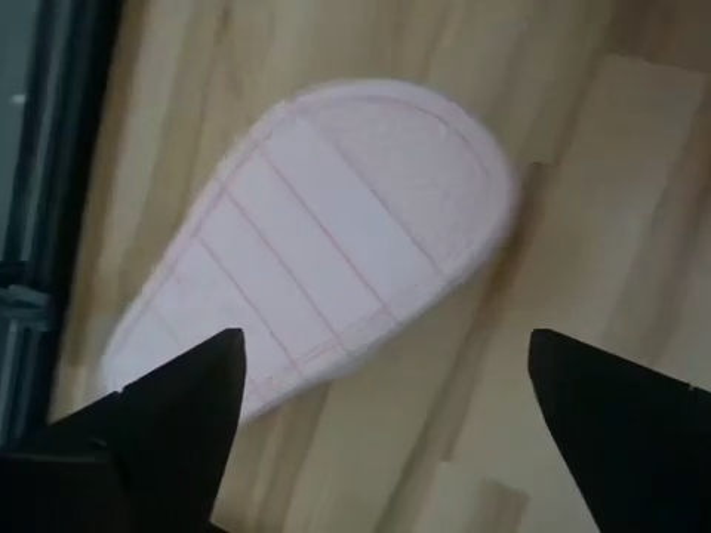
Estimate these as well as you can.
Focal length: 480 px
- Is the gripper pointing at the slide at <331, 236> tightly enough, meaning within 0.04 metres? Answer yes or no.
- yes
